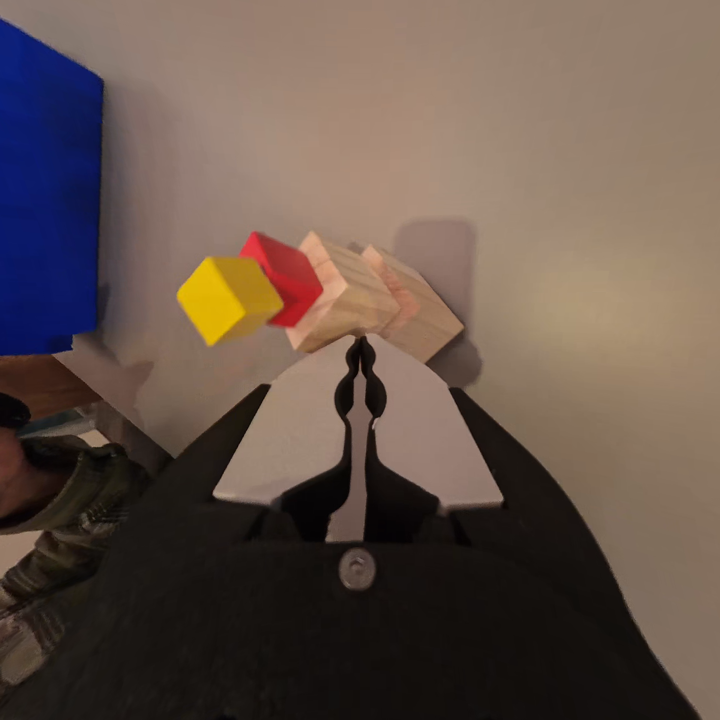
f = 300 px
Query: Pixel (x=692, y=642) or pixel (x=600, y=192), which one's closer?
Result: pixel (x=600, y=192)
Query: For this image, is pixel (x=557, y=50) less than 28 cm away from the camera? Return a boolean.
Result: true
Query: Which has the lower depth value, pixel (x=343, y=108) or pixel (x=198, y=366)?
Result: pixel (x=343, y=108)
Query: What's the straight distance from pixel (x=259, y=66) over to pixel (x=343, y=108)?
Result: 7.7 cm
